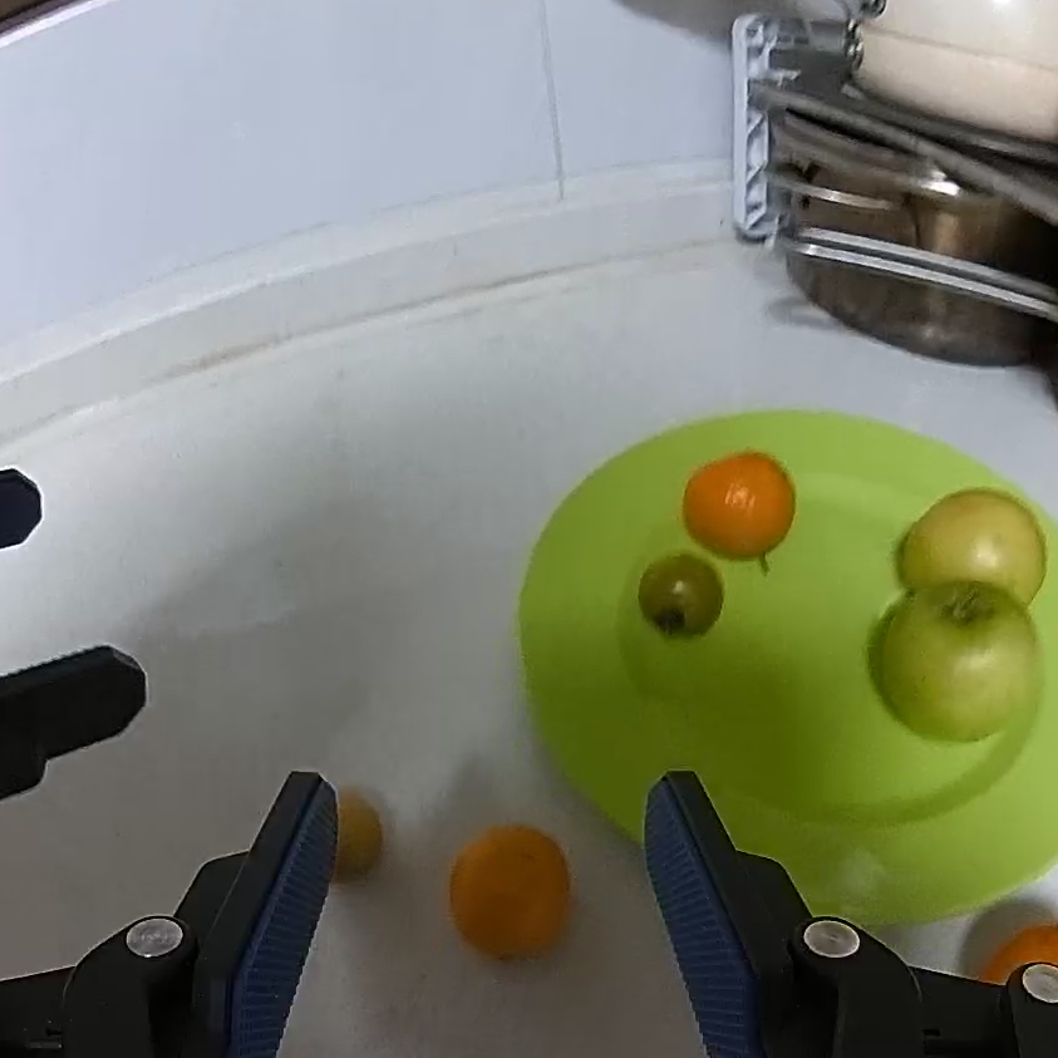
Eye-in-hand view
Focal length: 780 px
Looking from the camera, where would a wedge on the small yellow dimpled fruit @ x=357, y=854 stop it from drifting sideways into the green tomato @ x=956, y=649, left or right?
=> right
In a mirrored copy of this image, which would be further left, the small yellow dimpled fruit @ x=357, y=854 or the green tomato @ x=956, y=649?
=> the green tomato
